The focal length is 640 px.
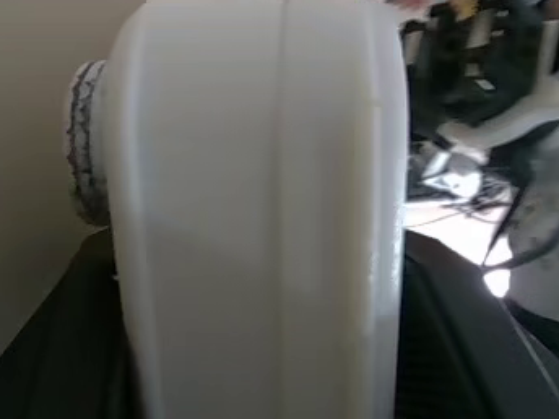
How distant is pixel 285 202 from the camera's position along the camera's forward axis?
0.199ft

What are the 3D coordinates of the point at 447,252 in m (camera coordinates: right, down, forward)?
(0.020, 0.005, 0.080)

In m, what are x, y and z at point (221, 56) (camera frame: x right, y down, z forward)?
(-0.006, -0.015, 0.062)

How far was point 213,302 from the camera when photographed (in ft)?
0.204

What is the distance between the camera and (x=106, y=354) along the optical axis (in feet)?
0.201

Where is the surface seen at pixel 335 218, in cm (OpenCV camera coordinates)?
(0.5, 0.1, 6.1)

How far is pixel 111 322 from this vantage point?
0.215ft

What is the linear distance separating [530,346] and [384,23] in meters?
0.036

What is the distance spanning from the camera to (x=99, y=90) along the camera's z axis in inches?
2.89

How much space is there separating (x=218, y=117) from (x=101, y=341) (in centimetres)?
2.5

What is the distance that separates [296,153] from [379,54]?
13 millimetres

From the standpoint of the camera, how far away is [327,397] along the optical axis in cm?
6.4

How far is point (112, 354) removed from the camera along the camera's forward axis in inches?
2.43

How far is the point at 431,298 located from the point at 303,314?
1.6cm

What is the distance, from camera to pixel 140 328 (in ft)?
0.208

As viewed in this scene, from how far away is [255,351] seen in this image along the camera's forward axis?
6.3 centimetres
